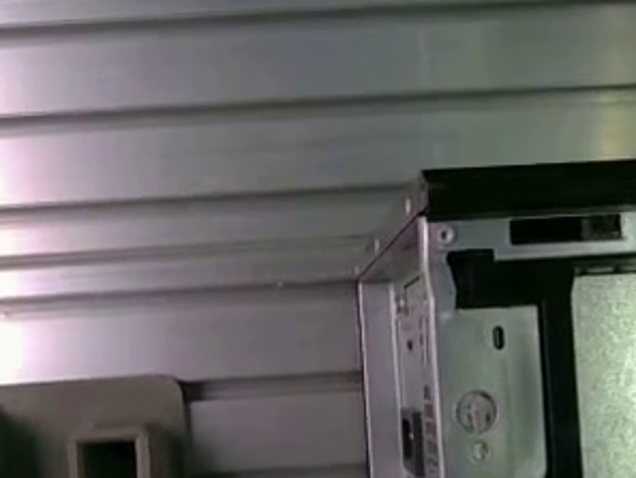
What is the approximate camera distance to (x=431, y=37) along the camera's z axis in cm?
38.7

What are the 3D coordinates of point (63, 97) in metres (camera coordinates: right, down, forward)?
(-0.110, -0.060, 0.374)

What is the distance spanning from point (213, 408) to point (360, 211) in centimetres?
10.6

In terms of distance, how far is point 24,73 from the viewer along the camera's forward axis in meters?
0.38

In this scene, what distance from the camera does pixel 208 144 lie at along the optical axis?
373 millimetres

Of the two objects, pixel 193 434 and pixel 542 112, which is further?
pixel 542 112

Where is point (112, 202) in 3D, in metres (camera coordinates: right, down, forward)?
(-0.089, -0.015, 0.368)

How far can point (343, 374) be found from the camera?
0.36 m

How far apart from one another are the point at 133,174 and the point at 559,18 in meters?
0.20

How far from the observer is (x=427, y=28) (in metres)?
0.39

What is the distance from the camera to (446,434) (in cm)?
19.2

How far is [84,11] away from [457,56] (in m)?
0.16

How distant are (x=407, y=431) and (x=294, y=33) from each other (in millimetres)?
180

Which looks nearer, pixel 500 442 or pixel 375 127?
pixel 500 442

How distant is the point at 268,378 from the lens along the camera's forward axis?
36.0cm

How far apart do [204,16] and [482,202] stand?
219 millimetres

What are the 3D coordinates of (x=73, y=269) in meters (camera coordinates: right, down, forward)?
(-0.105, 0.013, 0.362)

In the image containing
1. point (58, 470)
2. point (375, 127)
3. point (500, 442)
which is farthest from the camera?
point (375, 127)

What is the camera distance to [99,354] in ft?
1.17

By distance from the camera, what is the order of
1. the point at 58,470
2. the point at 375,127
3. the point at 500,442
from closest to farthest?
the point at 500,442
the point at 58,470
the point at 375,127

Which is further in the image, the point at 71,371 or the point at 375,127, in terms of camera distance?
the point at 375,127

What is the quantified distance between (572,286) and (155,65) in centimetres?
23.5

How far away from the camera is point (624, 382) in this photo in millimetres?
208
